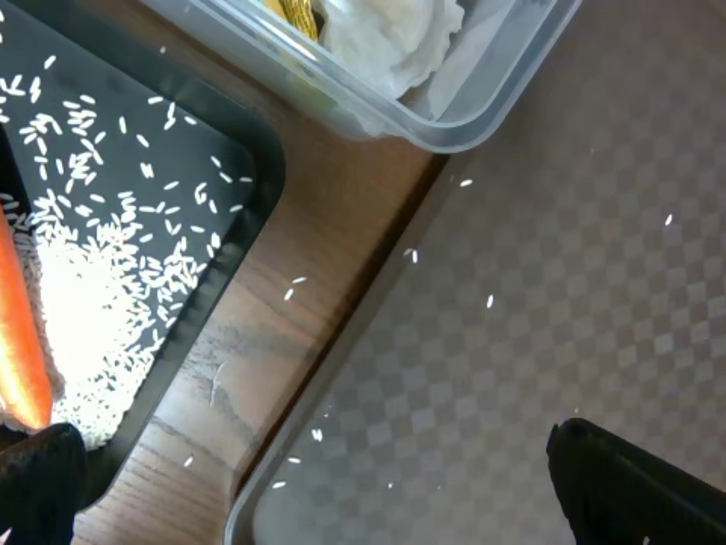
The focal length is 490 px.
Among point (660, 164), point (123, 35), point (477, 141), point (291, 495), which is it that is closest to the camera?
point (477, 141)

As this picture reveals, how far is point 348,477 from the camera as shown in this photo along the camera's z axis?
263mm

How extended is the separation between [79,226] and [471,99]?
0.568 ft

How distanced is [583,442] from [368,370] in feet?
0.57

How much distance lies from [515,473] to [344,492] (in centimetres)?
10.0

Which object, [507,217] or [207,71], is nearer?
[207,71]

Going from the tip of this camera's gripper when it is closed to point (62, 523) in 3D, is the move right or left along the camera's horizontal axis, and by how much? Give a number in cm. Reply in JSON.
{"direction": "left", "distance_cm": 4.4}

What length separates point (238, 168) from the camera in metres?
0.23

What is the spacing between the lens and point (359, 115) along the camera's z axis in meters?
0.15

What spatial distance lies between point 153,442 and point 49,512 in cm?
17.1

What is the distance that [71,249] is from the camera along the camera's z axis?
0.21 metres

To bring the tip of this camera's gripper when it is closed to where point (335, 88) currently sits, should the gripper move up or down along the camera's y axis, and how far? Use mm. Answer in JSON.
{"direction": "up", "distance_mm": 88}

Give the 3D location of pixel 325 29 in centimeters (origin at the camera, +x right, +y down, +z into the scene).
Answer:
(-1.7, -10.9, 21.9)

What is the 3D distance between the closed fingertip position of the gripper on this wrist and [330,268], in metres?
0.15

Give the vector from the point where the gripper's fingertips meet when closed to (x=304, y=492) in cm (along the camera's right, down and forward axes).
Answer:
(-2.2, 8.3, 16.3)

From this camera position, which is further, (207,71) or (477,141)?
(207,71)

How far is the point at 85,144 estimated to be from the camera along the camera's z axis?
206 millimetres

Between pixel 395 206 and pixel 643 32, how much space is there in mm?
160

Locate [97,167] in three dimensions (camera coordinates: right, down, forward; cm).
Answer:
(-11.9, -4.7, 20.9)

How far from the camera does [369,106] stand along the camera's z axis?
144 millimetres

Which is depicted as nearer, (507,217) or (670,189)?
(507,217)

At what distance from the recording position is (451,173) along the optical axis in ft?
0.83

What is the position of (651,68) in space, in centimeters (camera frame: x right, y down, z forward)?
(15.1, -10.7, 27.2)

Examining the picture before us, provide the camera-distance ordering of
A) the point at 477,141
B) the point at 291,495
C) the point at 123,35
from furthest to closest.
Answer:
the point at 291,495
the point at 123,35
the point at 477,141

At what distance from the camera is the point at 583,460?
8.9 cm

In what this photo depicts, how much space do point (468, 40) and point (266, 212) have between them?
124mm

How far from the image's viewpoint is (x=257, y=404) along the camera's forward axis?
9.68 inches
